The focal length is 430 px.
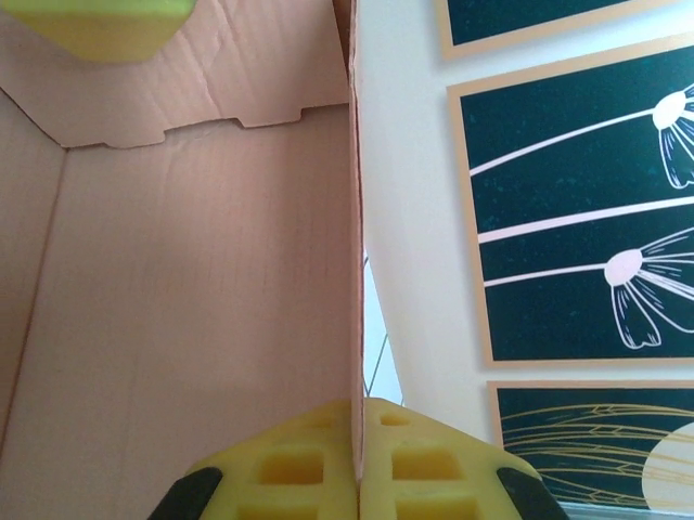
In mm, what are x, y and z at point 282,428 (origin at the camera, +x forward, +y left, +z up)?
(76, 11, -29)

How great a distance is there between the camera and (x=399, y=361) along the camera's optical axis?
0.53 meters

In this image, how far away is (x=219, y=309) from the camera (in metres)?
0.17

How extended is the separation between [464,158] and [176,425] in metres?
0.35

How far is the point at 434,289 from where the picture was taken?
1.607 feet

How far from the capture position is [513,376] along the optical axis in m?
0.52

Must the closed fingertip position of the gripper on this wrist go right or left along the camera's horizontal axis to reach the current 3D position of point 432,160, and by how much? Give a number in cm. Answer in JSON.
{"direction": "right", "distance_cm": 8.2}

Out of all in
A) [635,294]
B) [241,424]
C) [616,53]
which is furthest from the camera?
[635,294]

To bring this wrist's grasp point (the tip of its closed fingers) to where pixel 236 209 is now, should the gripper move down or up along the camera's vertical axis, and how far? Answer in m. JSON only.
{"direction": "up", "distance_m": 0.058}

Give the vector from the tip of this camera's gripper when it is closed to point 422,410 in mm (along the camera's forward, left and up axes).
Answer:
(484, -100, -162)

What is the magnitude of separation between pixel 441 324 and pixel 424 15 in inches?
12.69

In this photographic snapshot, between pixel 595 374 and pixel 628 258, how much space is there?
15.0 centimetres

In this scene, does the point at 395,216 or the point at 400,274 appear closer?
the point at 395,216

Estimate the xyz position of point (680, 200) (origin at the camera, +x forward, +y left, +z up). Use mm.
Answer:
(383, -301, 57)

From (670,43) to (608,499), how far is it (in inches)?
21.83

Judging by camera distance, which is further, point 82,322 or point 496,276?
point 496,276

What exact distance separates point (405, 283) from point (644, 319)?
25.2 cm

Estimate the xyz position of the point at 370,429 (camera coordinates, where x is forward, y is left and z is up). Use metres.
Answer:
(0.075, -0.004, -0.029)

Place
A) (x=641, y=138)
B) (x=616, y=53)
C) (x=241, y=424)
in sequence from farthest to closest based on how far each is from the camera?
1. (x=641, y=138)
2. (x=616, y=53)
3. (x=241, y=424)

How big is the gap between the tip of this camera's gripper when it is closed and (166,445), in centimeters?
10.2

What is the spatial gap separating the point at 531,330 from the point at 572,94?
0.824 ft

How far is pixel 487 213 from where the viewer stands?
43.4cm

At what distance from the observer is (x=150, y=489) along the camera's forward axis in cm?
15.6

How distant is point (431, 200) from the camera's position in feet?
1.45

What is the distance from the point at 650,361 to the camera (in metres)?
0.46

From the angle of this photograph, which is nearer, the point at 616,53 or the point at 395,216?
the point at 616,53

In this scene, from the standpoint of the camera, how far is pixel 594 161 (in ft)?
1.27
